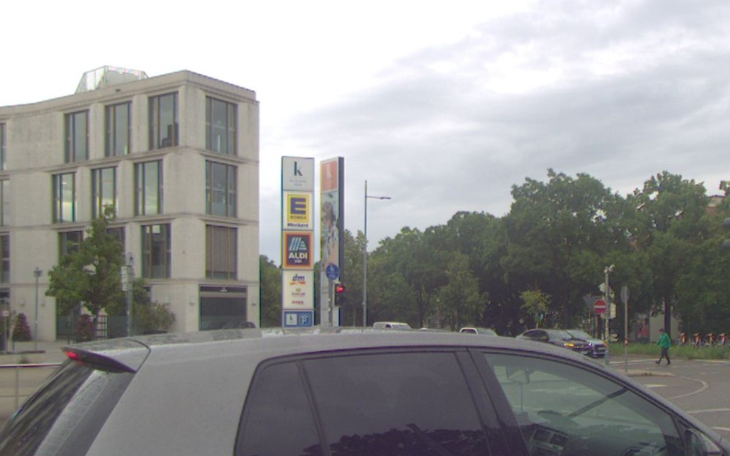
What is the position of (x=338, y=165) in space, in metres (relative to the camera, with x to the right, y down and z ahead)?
(-1.30, -2.97, 39.88)

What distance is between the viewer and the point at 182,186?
161 ft

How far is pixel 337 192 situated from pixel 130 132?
18.8m

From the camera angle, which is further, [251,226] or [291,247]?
[251,226]

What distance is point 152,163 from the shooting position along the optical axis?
54450 mm

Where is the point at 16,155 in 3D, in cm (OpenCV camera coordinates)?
(-2496, -485, 5777)

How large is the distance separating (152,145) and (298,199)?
1518 cm

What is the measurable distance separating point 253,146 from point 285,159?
1465 cm

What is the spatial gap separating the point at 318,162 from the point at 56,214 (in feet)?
79.9

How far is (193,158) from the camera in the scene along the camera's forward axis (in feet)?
163

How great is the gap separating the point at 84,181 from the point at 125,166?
13.2ft

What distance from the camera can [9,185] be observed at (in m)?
57.8

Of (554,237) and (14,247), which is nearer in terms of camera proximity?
(14,247)

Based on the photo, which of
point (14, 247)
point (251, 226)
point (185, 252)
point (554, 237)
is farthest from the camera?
point (554, 237)

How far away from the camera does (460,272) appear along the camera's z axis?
5917 centimetres

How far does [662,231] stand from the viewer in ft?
201

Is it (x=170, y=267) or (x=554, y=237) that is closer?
(x=170, y=267)

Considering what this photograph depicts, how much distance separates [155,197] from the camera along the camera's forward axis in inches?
1996

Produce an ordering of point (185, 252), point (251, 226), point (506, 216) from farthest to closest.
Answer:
point (506, 216), point (251, 226), point (185, 252)

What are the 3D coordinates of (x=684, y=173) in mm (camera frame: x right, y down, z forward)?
(30369, -4858, 73647)

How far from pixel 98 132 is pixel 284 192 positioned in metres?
20.0

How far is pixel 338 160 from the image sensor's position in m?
40.0

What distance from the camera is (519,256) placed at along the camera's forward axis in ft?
197
